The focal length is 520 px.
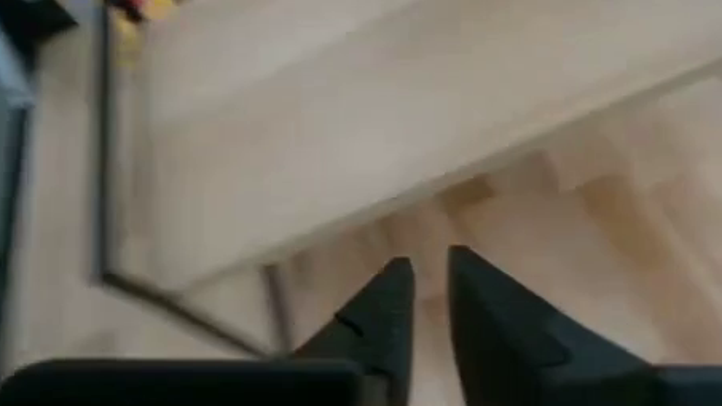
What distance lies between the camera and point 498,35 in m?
0.240

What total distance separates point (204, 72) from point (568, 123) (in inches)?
7.74

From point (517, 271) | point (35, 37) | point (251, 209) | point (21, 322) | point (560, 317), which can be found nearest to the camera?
point (560, 317)

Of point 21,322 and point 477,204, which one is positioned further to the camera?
point 21,322

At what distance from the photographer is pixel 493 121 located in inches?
8.60

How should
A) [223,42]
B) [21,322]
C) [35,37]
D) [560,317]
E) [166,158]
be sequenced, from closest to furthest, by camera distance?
[560,317] < [166,158] < [223,42] < [21,322] < [35,37]

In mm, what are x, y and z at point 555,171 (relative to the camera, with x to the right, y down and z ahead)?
(138, -23, 359)

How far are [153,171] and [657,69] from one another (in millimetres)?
239

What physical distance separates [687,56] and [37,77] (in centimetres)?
66.5

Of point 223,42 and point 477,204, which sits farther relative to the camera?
point 477,204

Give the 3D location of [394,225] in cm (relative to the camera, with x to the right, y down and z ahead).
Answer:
(2.5, 1.6, 37.6)

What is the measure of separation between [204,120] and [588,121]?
18.8cm

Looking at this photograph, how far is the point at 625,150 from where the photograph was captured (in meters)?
0.351

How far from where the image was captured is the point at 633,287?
30.7 centimetres

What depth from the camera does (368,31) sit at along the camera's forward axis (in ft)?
0.876

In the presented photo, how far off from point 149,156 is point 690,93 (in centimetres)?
36.2

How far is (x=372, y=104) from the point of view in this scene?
0.243 m

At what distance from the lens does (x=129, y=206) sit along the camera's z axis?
0.257m

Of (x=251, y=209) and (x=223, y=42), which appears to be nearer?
(x=251, y=209)

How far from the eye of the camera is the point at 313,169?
0.235m

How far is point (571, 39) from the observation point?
0.226 meters

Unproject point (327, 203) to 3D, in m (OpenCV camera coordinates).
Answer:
(-0.014, 0.000, 0.224)

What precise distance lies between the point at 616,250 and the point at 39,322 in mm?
442
